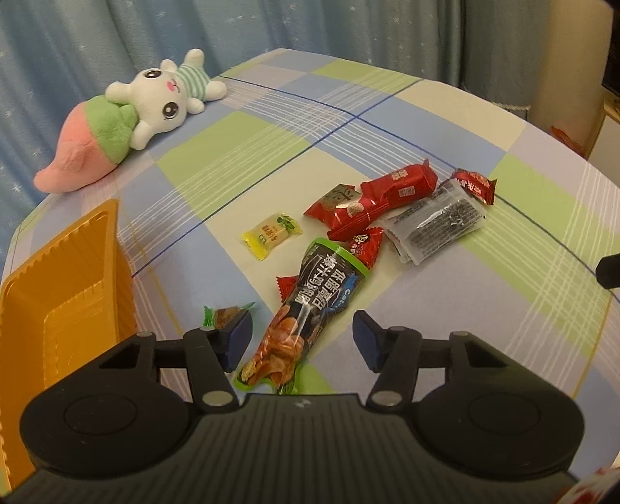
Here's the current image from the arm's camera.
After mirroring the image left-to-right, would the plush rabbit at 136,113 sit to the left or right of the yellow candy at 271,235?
Right
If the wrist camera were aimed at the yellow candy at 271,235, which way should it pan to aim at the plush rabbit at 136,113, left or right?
Left
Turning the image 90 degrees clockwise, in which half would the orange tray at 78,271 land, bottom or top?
Top
